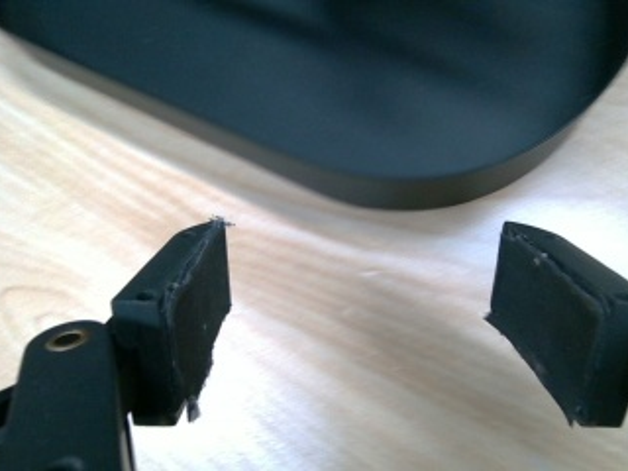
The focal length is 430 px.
Which is further into the scene, the spot at pixel column 507, row 99 or the spot at pixel column 318, row 34?
spot at pixel column 318, row 34

Distance of the spot at pixel column 381, row 148 from the lens (metres)?
0.16

The spot at pixel column 399, row 118 is how far from the camera (metres)?
0.16

